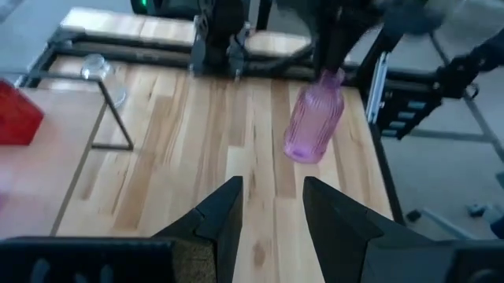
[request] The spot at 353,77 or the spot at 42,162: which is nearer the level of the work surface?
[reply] The spot at 353,77.
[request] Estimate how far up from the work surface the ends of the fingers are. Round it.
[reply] About 0.34 m.
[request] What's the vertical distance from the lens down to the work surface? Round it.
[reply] About 0.44 m.
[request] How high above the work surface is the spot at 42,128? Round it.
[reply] About 0.15 m.
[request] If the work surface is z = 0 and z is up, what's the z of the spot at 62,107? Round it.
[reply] About 0.15 m.
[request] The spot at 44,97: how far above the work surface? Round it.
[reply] About 0.15 m.
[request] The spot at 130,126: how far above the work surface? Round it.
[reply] About 0.00 m.
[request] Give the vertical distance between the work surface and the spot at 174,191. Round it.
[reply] About 0.00 m.
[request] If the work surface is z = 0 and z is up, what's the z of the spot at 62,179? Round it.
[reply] About 0.15 m.
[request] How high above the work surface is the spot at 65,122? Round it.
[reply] About 0.15 m.
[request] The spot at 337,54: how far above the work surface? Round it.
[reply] About 0.27 m.
